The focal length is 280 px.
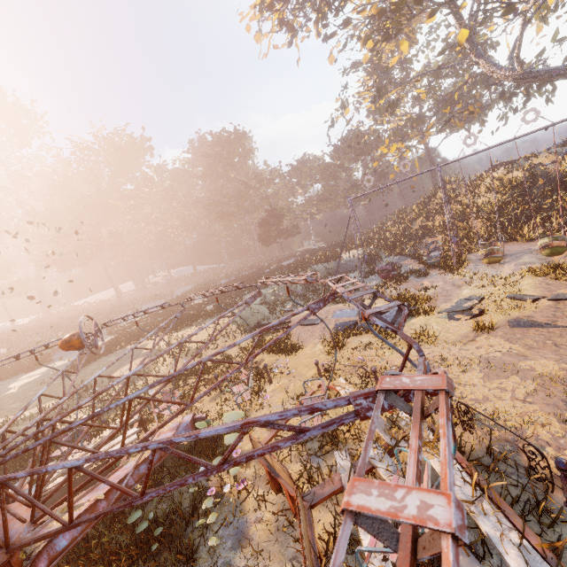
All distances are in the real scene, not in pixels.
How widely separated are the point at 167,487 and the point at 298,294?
794 inches

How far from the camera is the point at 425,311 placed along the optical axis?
11.9 meters

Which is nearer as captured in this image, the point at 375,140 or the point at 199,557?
the point at 199,557

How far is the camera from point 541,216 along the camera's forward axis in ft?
60.2

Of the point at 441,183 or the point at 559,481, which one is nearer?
the point at 559,481

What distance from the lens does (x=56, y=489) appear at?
3646 mm

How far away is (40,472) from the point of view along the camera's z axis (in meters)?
2.51

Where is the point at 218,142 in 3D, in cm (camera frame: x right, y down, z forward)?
(-1270, -2755, 5528)

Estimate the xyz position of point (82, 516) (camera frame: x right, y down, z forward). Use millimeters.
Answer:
(-3003, 3480, 4242)

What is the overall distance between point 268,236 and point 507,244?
3508 cm

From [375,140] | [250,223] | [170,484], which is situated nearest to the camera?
[170,484]

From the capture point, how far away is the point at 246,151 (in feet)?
183

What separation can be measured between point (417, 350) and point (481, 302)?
12464 millimetres

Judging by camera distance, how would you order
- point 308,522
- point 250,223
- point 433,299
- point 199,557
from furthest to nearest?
point 250,223 → point 433,299 → point 199,557 → point 308,522

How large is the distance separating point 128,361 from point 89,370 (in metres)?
2.55

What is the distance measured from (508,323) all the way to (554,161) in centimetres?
1865

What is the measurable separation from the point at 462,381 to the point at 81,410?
14.0m

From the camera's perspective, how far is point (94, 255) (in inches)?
2016

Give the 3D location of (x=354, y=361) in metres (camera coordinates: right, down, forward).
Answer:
(2.41, 2.65, 9.59)

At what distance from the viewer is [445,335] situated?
10.0 m

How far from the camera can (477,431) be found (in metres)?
5.52

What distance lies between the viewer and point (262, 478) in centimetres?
613

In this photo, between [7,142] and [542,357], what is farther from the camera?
[7,142]
